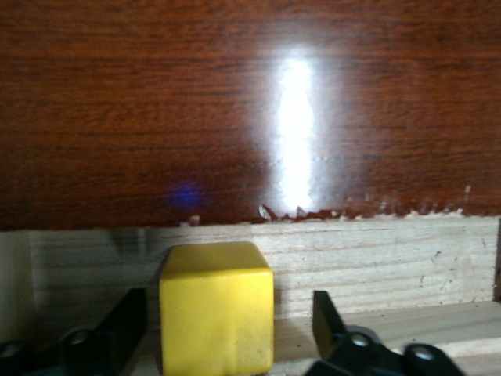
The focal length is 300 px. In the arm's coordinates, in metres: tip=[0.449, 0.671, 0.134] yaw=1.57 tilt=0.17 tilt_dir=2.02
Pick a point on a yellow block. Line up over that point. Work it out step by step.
Yellow block: at (216, 286)
Going straight down, the gripper lands at: (232, 299)
Gap right in the picture: about -0.010 m
Gap up in the picture: about 0.019 m
Picture right, in the arm's axes = (cos(yaw), sin(yaw)) = (cos(1.57), sin(1.57)) = (0.001, 1.000)
Picture up, in the arm's axes = (-sin(yaw), cos(yaw)) = (-1.000, 0.001)
Move = gap right * picture right + gap up * picture up = -0.010 * (0.001, 1.000) + 0.019 * (-1.000, 0.001) = (-0.019, -0.010) m
Target = tip + move = (0.449, 0.671) + (-0.019, -0.010) = (0.430, 0.661) m
Distance to move = sqrt((-0.019)^2 + (-0.010)^2) = 0.021 m
Lined up before moving (within 0.02 m)? 0.021 >= 0.02, so no
